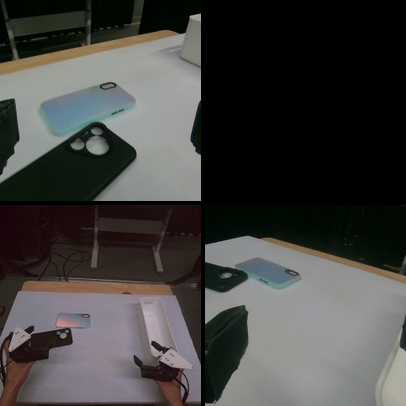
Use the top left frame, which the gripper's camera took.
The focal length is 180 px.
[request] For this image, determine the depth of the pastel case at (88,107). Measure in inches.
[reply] 11.3
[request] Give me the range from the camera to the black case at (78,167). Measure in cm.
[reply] 20.5
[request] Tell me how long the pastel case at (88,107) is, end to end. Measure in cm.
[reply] 14.8
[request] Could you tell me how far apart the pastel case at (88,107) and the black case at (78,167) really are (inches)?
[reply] 4.1
